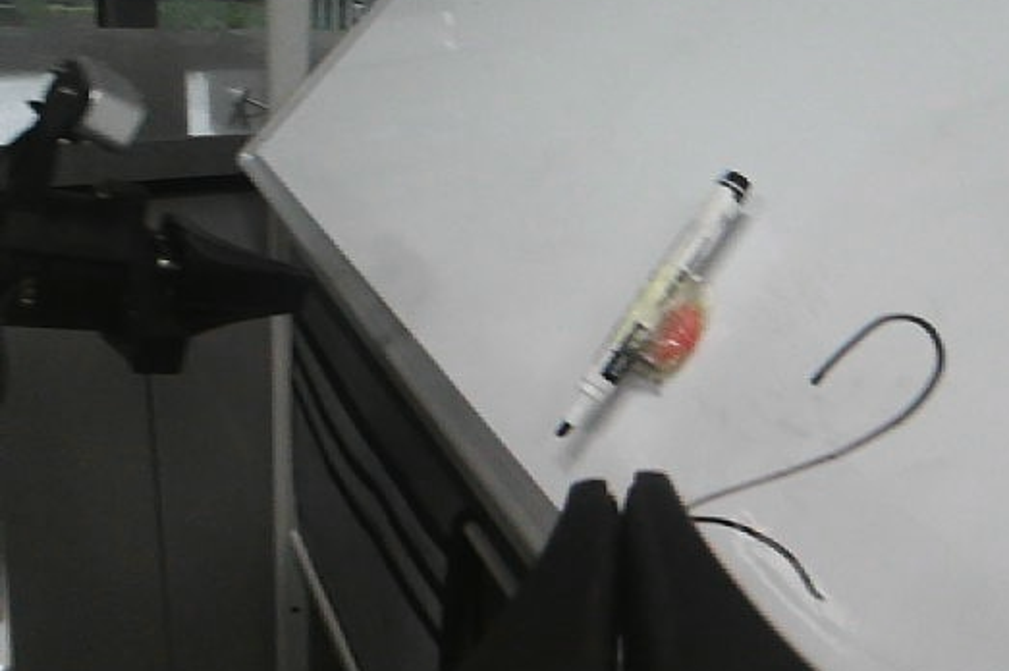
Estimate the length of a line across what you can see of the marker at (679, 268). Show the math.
Physical size ~ 13.7 cm
Edge pixels: (562, 434), (744, 178)
Size in pixels = sqrt((744 - 562)**2 + (434 - 178)**2) = 314 px
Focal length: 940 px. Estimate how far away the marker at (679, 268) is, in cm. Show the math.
Distance = focal length * physical size / size in pixels = 940 * 13.7 / 314 = 41.0 cm
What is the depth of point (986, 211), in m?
0.355
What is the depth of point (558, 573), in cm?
8.8
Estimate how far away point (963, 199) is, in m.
0.364
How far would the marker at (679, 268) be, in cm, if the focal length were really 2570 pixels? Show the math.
Distance = focal length * physical size / size in pixels = 2570 * 13.7 / 314 = 112.1 cm
